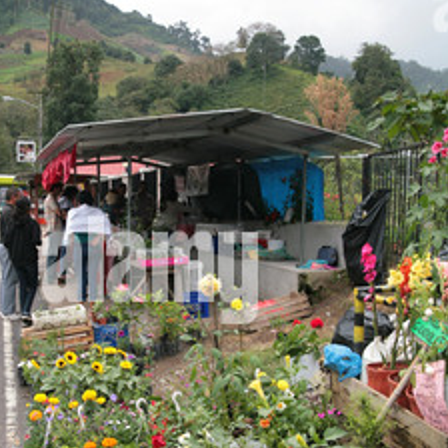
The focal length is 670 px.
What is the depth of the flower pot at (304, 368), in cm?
500.4
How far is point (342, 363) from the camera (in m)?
5.133
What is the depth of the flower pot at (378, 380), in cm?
444.5
